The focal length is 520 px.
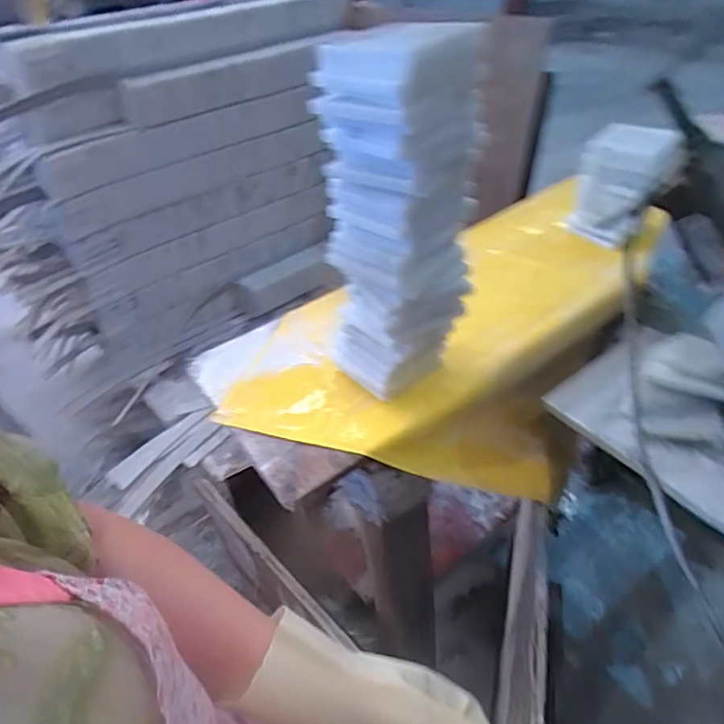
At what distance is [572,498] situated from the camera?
1396mm

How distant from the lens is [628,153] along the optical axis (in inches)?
31.70

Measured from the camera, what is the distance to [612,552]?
1.314 metres

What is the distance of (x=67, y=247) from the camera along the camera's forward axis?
1473 millimetres

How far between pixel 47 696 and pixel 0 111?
1602 millimetres

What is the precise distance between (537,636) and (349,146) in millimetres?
560

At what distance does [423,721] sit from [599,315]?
650 mm

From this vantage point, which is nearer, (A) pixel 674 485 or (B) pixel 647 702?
(A) pixel 674 485

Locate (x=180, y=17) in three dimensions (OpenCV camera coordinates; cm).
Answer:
(-53.0, -100.5, 149.6)

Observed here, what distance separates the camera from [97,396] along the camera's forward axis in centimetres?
173.0

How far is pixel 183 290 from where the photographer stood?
5.496ft

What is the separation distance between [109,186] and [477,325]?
1.169 m

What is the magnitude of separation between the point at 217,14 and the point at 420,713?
5.455 ft

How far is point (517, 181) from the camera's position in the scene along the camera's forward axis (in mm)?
1349

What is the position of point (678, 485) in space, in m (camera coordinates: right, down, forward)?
(0.380, 0.147, 0.624)

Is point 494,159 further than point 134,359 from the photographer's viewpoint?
No

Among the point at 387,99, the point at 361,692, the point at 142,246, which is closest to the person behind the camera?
the point at 361,692

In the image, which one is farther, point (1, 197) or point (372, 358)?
point (1, 197)

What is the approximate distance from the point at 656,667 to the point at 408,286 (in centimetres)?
104.7

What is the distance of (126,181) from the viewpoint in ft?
4.879

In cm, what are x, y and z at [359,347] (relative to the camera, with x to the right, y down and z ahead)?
(-0.4, -1.9, 65.2)

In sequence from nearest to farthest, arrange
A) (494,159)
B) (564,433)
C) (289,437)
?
1. (289,437)
2. (564,433)
3. (494,159)

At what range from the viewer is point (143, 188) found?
1.502 metres
